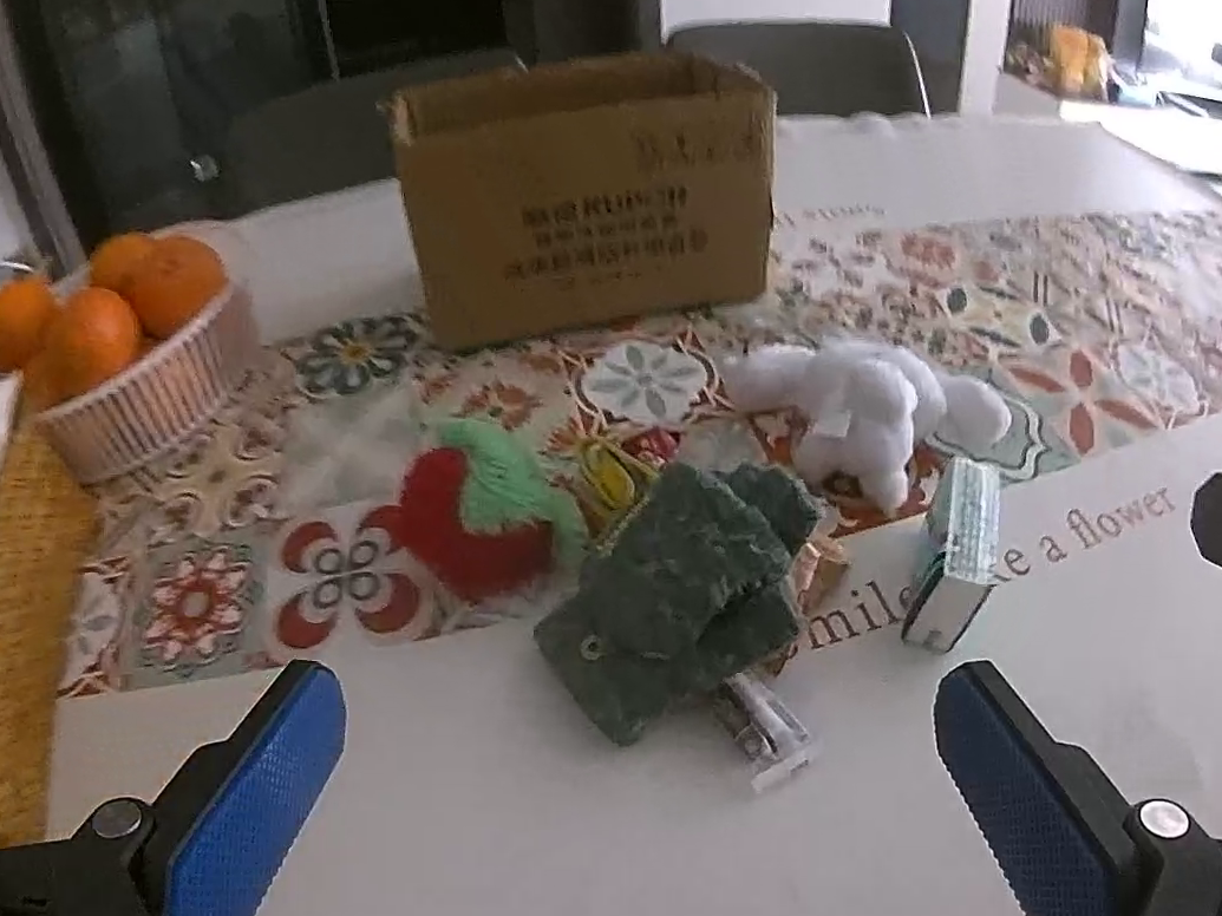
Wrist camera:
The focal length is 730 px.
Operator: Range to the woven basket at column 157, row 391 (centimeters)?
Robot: 38.7 cm
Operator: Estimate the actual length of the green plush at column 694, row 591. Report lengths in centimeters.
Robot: 12.7 cm
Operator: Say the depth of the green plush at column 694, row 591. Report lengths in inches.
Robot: 10.5 in
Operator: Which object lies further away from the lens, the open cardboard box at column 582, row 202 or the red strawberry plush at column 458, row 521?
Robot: The open cardboard box
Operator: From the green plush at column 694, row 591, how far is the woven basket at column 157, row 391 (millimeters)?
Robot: 361 mm
